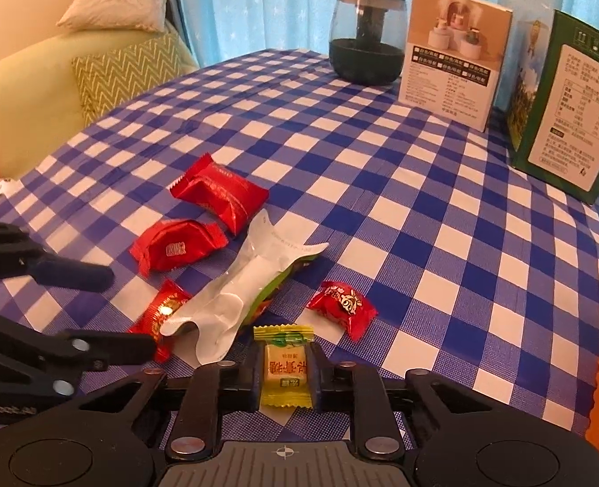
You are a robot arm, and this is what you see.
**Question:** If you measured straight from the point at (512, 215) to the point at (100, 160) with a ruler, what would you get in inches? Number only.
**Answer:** 17.1

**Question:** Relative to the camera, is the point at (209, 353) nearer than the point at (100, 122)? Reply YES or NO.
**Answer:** YES

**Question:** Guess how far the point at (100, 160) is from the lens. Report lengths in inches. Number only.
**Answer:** 12.8

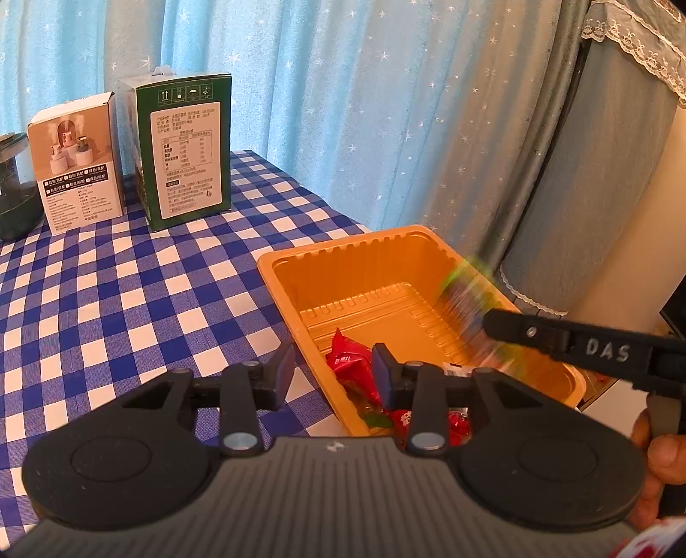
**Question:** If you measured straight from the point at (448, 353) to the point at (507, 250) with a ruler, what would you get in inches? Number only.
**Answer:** 41.3

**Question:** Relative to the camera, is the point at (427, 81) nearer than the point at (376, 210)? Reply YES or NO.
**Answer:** YES

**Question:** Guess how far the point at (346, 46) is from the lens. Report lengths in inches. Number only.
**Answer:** 24.7

